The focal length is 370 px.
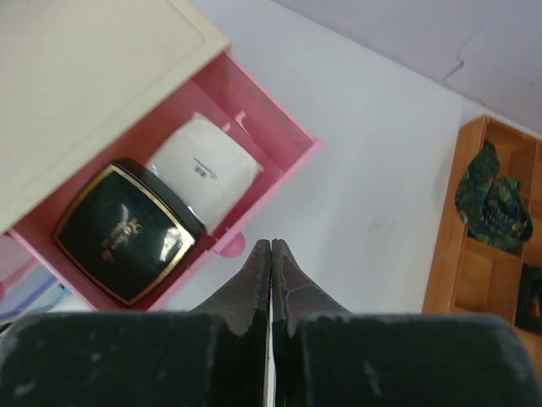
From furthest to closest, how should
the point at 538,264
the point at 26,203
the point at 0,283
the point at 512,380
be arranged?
the point at 538,264
the point at 0,283
the point at 26,203
the point at 512,380

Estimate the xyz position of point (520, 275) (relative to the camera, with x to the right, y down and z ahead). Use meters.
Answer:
(0.303, 0.088, 0.438)

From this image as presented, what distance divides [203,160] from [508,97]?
48.6 cm

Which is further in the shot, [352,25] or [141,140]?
[352,25]

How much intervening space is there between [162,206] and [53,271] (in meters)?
0.06

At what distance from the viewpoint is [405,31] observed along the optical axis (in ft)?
1.53

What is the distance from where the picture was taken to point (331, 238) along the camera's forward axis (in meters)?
0.45

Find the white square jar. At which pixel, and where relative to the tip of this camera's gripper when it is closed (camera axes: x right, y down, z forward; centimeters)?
(203, 169), offset (-3.8, -3.7, 6.1)

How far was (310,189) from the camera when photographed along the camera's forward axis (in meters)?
0.46

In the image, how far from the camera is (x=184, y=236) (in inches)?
7.56

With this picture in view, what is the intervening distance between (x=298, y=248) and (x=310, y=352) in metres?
0.41

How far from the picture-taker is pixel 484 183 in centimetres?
43.1

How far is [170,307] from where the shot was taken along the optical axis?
0.40 metres

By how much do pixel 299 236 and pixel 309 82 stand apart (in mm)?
205

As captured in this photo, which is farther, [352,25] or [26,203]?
[352,25]

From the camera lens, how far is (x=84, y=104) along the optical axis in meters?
0.18

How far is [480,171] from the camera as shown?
444 mm

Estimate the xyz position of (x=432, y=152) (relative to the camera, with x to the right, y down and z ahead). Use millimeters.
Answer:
(223, -71, 503)

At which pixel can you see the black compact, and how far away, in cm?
(124,231), 19.5 cm
